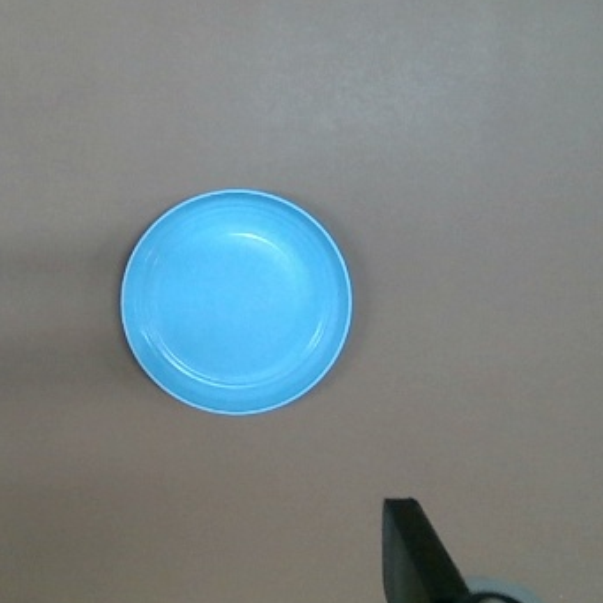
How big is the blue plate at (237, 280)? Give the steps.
Real size: about 19.6 cm
Edges: (122, 302), (351, 302)
Apparent size = 351 - 122 = 229 px
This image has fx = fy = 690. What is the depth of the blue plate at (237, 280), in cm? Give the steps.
Depth = focal length * real size / apparent size = 690 * 19.6 / 229 = 59.1 cm
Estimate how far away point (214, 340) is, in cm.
60.9
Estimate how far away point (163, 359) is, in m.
0.606
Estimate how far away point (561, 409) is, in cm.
61.9
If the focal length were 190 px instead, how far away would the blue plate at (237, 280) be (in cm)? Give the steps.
Depth = focal length * real size / apparent size = 190 * 19.6 / 229 = 16.3 cm
